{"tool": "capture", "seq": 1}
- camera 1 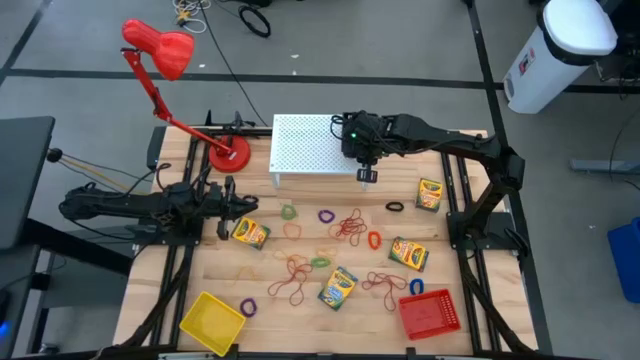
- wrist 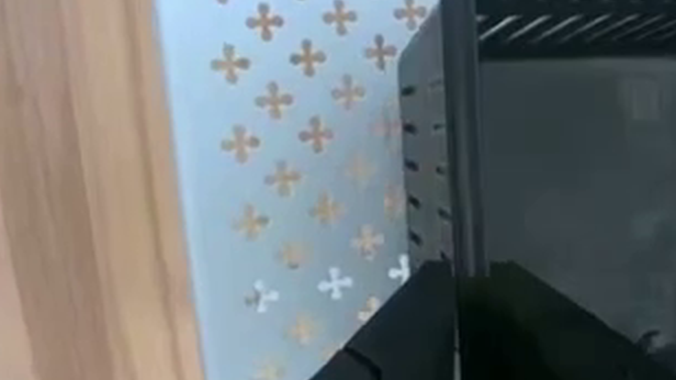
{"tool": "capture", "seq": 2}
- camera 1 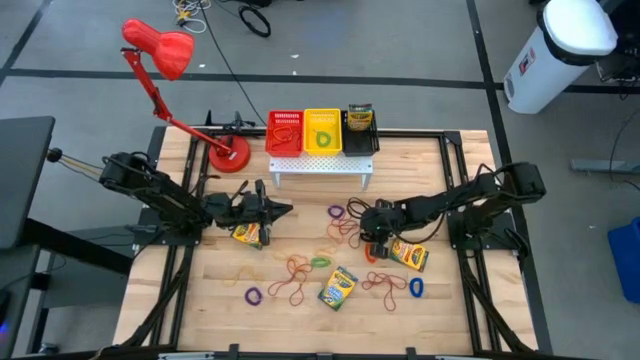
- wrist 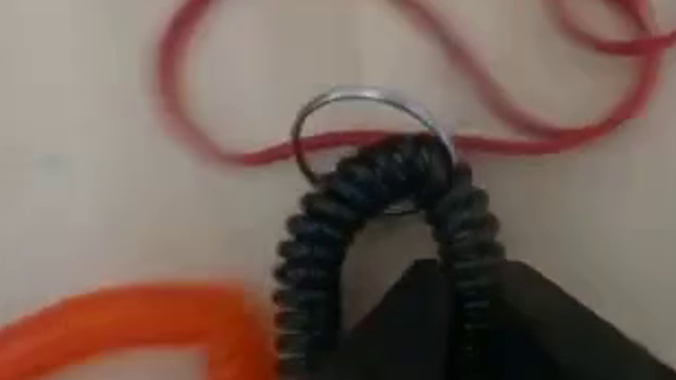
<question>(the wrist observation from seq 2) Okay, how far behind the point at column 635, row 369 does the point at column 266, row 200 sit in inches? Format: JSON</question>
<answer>{"estimate_in": 1.9}</answer>
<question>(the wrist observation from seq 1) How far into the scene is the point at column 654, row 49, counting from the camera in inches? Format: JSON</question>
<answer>{"estimate_in": 6.5}</answer>
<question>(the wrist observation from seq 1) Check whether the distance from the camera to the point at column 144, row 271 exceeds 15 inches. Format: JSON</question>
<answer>{"estimate": false}</answer>
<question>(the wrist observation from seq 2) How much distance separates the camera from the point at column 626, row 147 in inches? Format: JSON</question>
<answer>{"estimate_in": 4.3}</answer>
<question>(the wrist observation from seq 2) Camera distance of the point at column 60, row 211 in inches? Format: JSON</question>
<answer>{"estimate_in": 4.8}</answer>
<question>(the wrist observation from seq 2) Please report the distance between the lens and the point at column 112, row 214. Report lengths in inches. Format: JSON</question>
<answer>{"estimate_in": 4.7}</answer>
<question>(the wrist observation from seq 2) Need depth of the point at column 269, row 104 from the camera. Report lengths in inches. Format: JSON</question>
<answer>{"estimate_in": 4.6}</answer>
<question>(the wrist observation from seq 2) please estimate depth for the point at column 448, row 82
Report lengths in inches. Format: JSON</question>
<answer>{"estimate_in": 4.5}</answer>
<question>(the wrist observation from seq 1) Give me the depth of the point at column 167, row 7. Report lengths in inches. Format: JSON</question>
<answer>{"estimate_in": 5.5}</answer>
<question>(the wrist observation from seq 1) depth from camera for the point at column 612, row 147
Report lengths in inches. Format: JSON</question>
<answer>{"estimate_in": 6.7}</answer>
